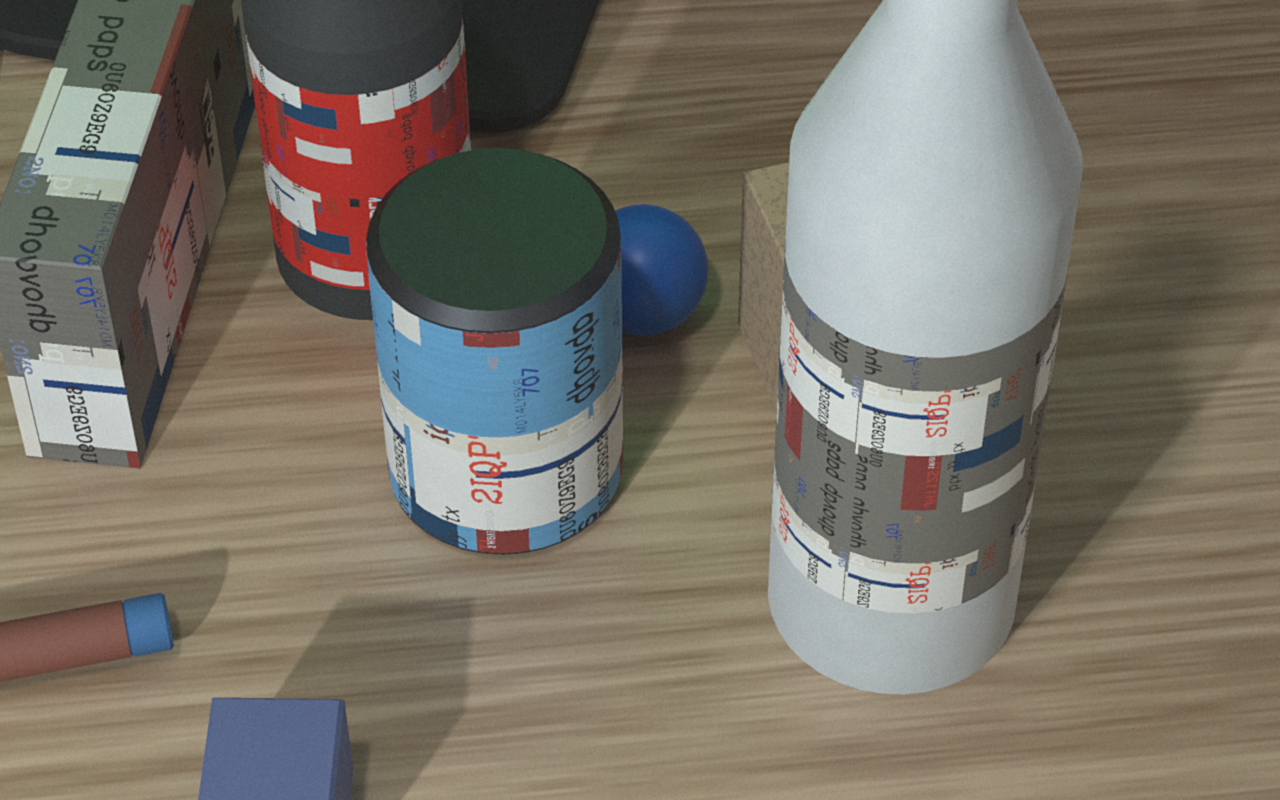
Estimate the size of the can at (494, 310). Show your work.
Physical size ≈ 12.6 cm
Endpoints: (491, 148), (500, 554)
Apparent size = √((500 - 491)² + (554 - 148)²) = 406 px
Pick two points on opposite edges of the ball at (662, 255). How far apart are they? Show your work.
Physical size ≈ 4.0 cm
Endpoints: (659, 206), (667, 329)
Apparent size = √((667 - 659)² + (329 - 206)²) = 123 px
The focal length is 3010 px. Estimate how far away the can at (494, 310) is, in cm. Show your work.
Distance = focal length · physical size / apparent size = 3010 · 12.6 / 406 = 93.4 cm
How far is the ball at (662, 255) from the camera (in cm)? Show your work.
Distance = focal length · physical size / apparent size = 3010 · 4.0 / 123 = 97.9 cm
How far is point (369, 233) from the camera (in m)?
0.87
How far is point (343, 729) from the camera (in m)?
0.85
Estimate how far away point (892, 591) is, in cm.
85.9
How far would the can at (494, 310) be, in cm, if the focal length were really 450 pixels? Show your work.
Distance = focal length · physical size / apparent size = 450 · 12.6 / 406 = 14.0 cm
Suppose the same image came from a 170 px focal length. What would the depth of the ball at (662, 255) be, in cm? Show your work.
Distance = focal length · physical size / apparent size = 170 · 4.0 / 123 = 5.5 cm
